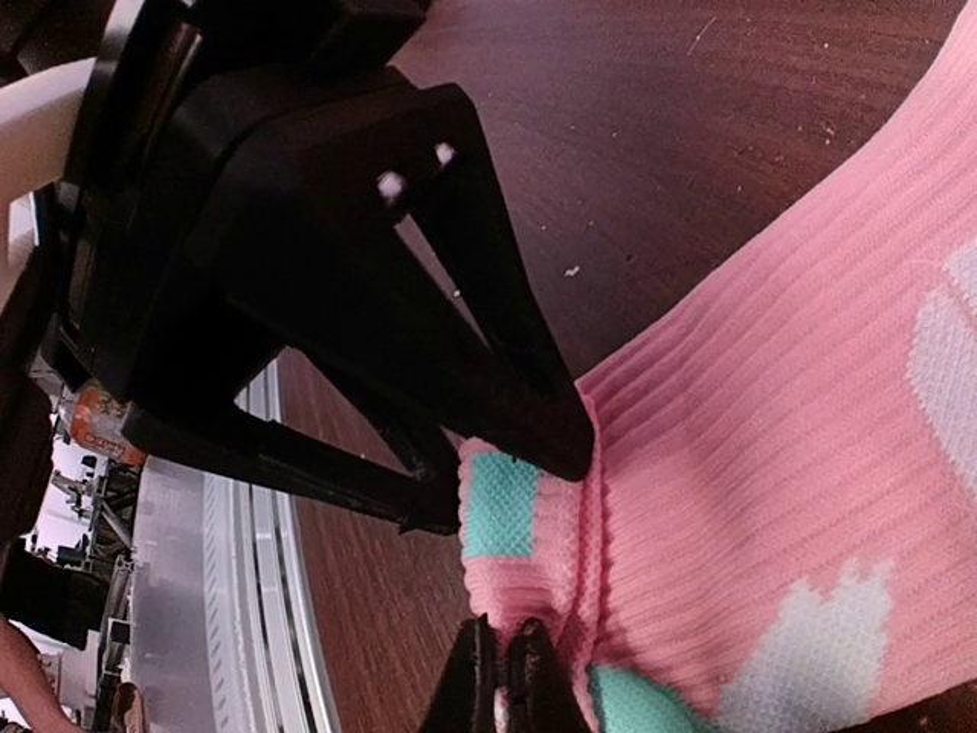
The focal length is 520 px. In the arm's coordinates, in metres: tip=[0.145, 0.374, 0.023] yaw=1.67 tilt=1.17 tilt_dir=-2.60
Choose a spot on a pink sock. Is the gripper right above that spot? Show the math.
Pink sock: pixel (760, 553)
Where the gripper would land: (532, 641)
Error right in the image ~ 0.050 m
Error up in the image ~ 0.009 m
Image right, in the arm's axes = (cos(yaw), sin(yaw)) = (cos(1.67), sin(1.67)) = (-0.099, 0.995)
Image up, in the arm's axes = (-sin(yaw), cos(yaw)) = (-0.995, -0.099)
Move = error right * image right + error up * image up = 0.050 * (-0.099, 0.995) + 0.009 * (-0.995, -0.099) = (-0.014, 0.049) m
Target = tip + move = (0.145, 0.374) + (-0.014, 0.049) = (0.131, 0.423) m
Length of the move = sqrt((-0.014)**2 + 0.049**2) = 0.051 m
Lined up (within 0.02 m)? 0.051 >= 0.02, so no
